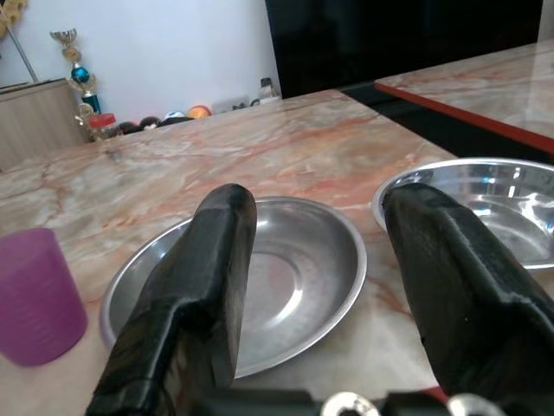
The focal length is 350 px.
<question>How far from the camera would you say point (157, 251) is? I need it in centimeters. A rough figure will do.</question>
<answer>30 cm</answer>
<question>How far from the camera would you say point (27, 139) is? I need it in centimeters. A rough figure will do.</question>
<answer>106 cm</answer>
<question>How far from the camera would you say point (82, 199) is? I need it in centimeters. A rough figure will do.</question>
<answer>54 cm</answer>
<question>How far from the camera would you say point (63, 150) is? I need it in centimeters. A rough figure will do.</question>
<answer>96 cm</answer>
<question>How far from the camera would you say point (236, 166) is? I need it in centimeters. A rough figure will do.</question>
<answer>54 cm</answer>
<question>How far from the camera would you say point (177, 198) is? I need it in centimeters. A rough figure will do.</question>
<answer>47 cm</answer>
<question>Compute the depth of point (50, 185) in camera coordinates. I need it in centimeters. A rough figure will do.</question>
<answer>65 cm</answer>
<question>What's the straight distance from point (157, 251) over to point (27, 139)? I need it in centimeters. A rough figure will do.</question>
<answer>104 cm</answer>
